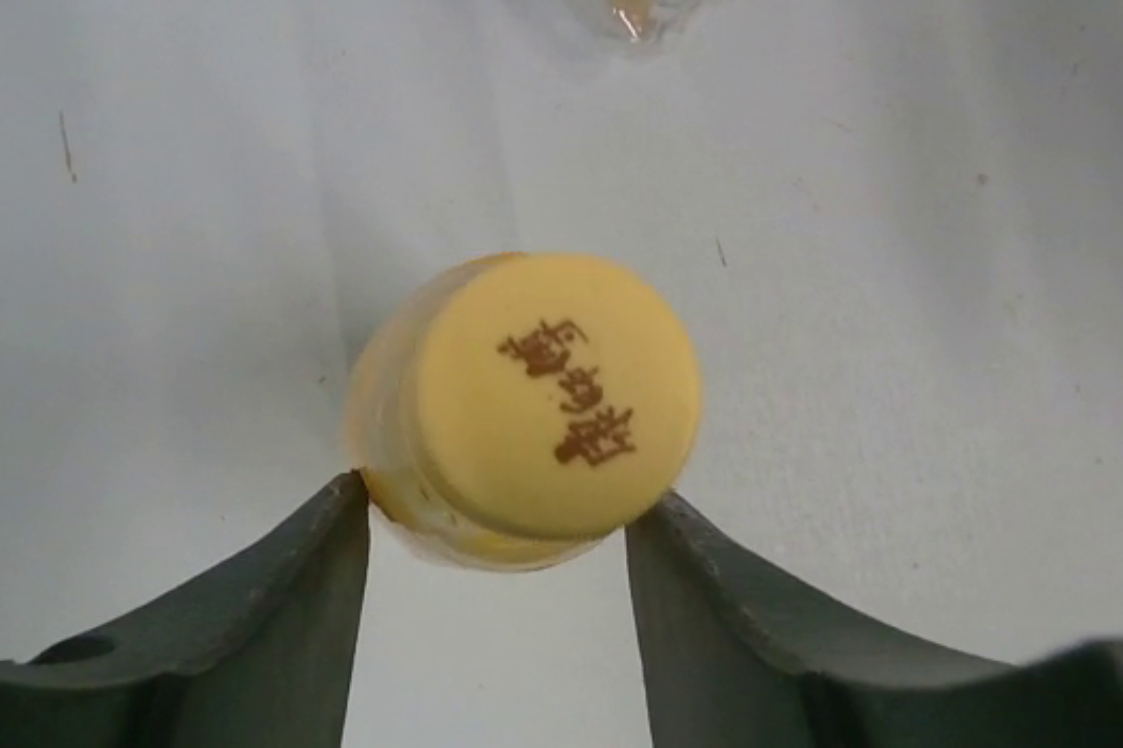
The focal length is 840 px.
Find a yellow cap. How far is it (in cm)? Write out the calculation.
Location: (555, 376)
Edges: (509, 533), (600, 260)
Size in pixels = √((600 - 509)² + (533 - 260)²) = 288 px
Physical size ≈ 3.6 cm
Depth = focal length · physical size / size in pixels = 840 · 3.6 / 288 = 10.5 cm
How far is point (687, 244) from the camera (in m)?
0.308
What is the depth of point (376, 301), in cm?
30.2
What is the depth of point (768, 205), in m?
0.310
